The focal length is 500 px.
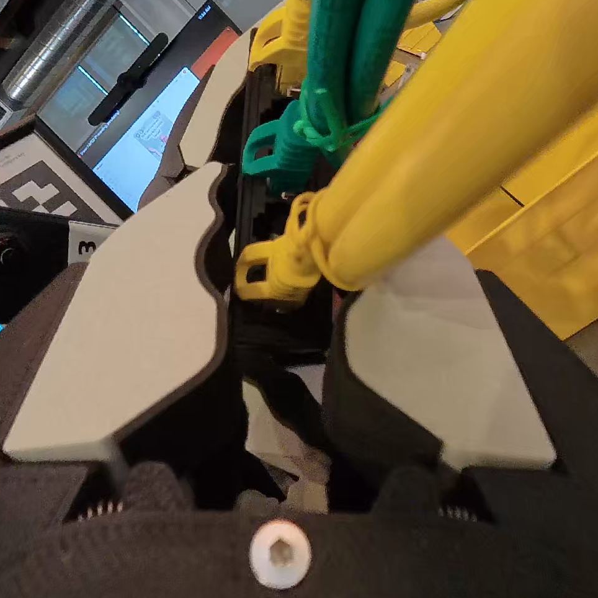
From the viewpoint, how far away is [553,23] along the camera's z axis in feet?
0.126

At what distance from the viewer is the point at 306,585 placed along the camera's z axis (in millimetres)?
53

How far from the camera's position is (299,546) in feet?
0.184

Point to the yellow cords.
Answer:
[522, 107]

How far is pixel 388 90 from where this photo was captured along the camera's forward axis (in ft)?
1.497

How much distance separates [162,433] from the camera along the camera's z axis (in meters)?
0.070

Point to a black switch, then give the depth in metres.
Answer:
[280, 333], 0.117 metres
